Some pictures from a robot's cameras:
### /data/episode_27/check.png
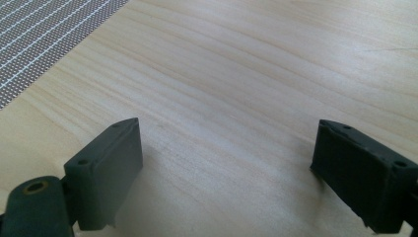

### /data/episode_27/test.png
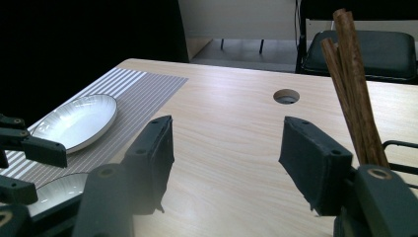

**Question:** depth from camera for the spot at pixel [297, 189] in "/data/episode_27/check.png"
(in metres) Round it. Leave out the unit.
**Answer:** 0.10

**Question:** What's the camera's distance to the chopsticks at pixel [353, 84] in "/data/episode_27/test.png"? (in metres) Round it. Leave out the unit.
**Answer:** 0.13

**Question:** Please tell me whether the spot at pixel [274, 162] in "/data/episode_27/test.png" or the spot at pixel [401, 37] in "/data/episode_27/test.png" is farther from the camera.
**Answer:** spot at pixel [401, 37] in "/data/episode_27/test.png"

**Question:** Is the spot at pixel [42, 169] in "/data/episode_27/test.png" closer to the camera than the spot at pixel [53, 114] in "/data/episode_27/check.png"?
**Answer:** No.

